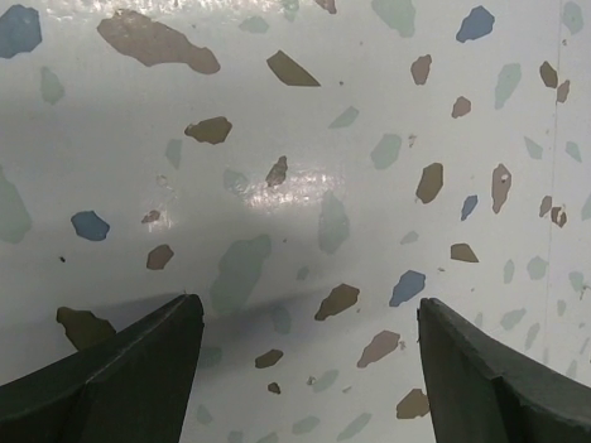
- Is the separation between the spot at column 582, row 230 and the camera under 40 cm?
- Yes
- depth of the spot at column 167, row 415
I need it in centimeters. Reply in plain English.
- 11.9 cm, roughly.
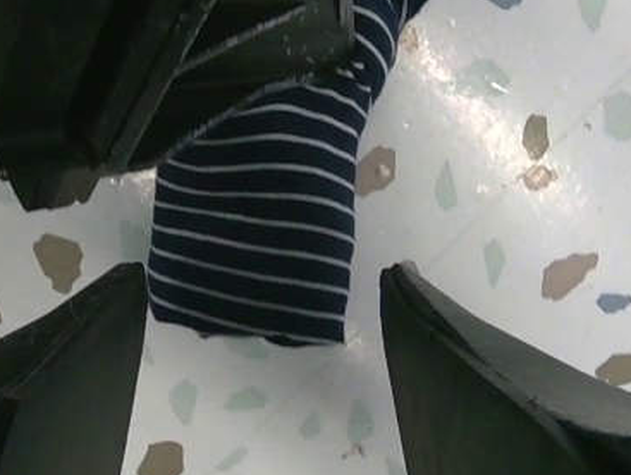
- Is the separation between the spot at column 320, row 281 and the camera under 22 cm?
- Yes
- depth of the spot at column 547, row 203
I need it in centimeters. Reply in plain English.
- 21.7 cm, roughly.
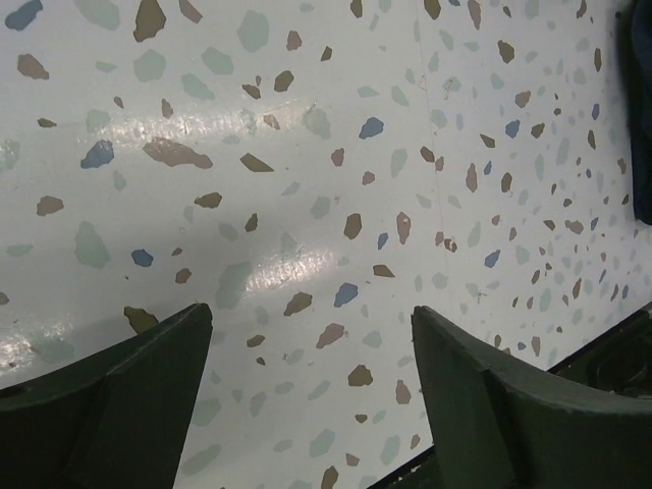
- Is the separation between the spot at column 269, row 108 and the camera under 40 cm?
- Yes
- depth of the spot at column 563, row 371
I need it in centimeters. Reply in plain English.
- 37.4 cm, roughly.
